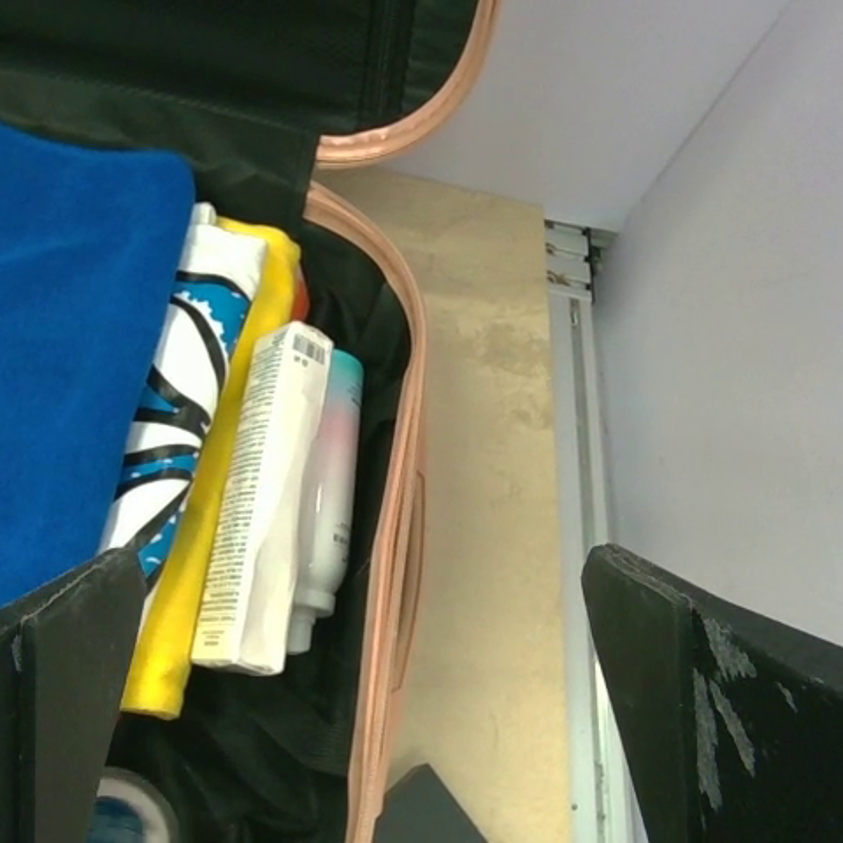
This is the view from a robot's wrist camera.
### Would the bottle remain out ahead of the end effector after it moves 300 mm forward? True or false?
False.

### Which direction and how far sideways to align the fingertips with the bottle? Reply in plain English.
The off-center distance of the bottle from the gripper centerline is 15 mm to the left.

